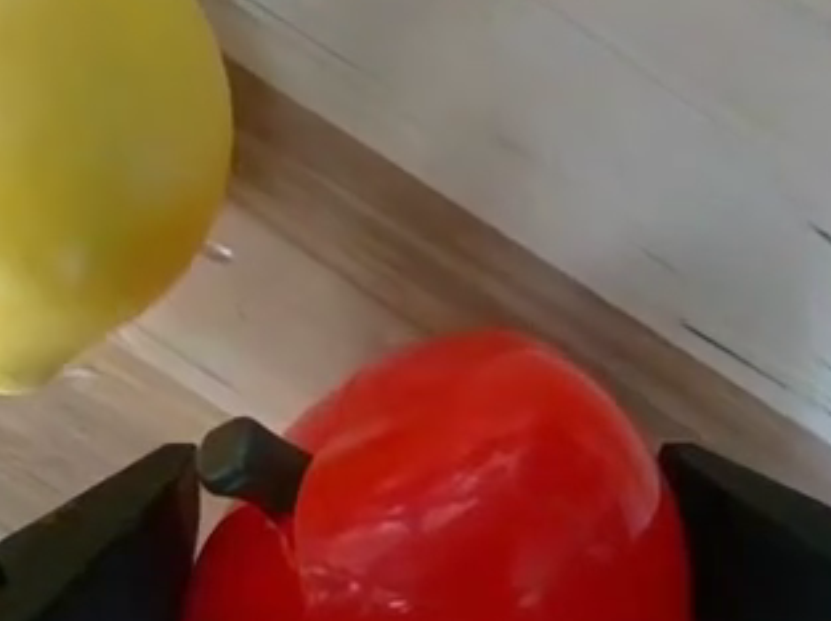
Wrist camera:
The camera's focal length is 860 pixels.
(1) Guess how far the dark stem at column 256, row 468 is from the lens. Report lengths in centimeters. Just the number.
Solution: 8.6
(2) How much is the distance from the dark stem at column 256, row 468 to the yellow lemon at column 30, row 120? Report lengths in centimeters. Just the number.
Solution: 4.0
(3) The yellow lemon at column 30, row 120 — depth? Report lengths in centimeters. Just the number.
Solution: 8.2
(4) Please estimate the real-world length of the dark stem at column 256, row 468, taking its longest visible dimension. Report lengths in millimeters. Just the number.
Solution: 11
